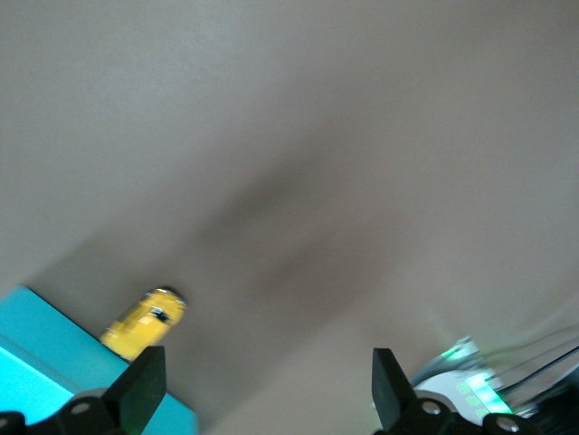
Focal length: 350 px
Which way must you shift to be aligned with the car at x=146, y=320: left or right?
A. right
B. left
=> B
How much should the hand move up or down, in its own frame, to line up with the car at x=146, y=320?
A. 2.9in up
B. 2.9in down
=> B
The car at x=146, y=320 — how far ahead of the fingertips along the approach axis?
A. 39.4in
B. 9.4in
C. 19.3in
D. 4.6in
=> B
